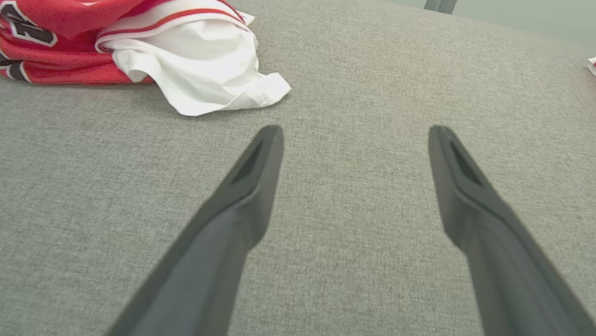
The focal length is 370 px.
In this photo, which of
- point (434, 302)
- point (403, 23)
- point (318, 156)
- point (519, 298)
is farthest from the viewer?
point (403, 23)

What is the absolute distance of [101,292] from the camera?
17.7cm

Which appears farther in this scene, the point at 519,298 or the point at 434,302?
the point at 434,302

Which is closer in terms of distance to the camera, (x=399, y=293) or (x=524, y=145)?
(x=399, y=293)

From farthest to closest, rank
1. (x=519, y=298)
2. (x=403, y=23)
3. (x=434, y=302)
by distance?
(x=403, y=23), (x=434, y=302), (x=519, y=298)

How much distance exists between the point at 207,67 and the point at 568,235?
9.77 inches

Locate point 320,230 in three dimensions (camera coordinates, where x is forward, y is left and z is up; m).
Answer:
(0.199, -0.012, -0.032)

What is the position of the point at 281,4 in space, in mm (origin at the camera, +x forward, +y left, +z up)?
(366, 18, 170)

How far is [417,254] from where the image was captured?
0.637ft

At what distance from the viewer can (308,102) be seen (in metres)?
0.26

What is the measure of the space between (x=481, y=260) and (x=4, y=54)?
27.9 centimetres

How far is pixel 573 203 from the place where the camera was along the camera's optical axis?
22.0 cm

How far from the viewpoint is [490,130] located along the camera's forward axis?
0.26 meters

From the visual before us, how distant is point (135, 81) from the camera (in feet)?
0.78

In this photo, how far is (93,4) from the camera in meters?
0.22

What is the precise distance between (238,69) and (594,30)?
2.761 feet

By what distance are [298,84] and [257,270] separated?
14.2 centimetres

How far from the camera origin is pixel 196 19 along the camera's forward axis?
0.23m

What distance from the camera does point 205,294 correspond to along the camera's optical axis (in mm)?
71

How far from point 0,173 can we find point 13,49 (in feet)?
0.26

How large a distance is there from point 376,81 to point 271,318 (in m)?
0.19

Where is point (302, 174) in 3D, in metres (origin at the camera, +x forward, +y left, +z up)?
(0.219, -0.004, -0.004)

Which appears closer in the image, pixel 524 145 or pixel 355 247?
pixel 355 247
